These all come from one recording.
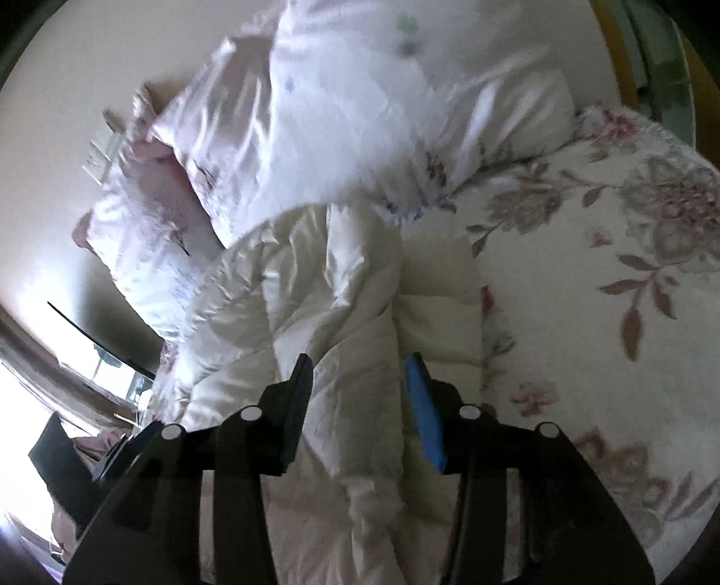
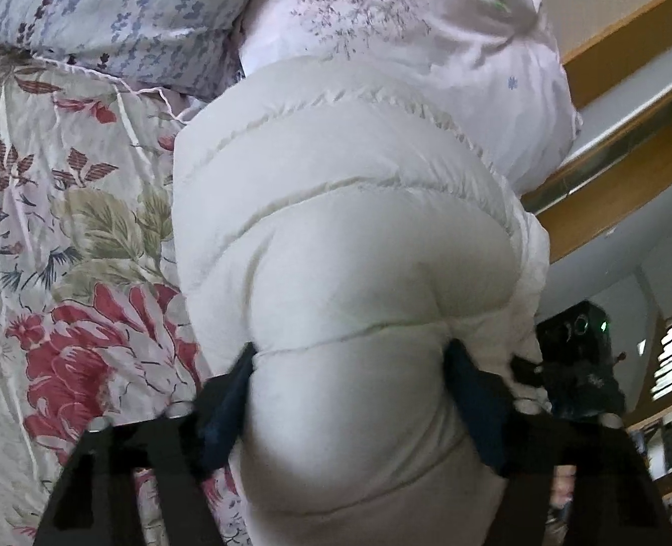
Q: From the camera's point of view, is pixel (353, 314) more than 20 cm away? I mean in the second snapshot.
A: Nope
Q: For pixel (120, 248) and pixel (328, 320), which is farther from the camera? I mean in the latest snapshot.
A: Pixel (120, 248)
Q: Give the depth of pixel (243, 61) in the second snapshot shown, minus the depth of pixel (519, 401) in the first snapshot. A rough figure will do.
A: 5 cm
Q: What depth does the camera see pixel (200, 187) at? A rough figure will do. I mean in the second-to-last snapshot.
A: About 34 cm
